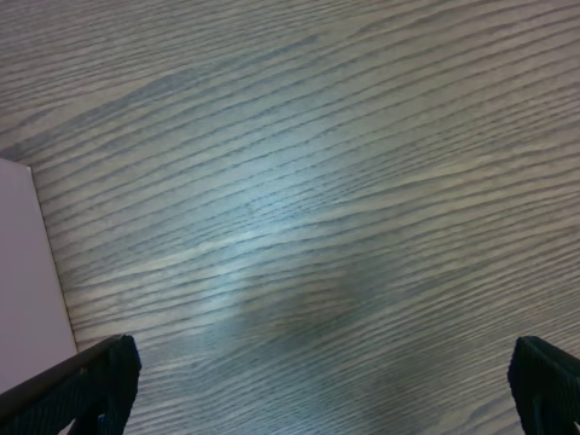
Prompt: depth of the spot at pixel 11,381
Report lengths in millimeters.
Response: About 204 mm.

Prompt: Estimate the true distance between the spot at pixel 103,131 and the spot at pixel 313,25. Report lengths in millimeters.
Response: approx 164 mm

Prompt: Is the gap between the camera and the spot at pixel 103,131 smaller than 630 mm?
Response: yes

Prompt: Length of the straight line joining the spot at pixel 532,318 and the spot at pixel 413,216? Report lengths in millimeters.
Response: Around 111 mm, point to point.

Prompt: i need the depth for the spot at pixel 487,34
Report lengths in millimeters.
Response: Somewhere near 280 mm.

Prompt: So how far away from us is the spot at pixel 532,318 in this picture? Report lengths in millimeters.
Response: 265 mm or so.

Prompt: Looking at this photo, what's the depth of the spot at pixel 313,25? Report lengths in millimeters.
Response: Roughly 280 mm.

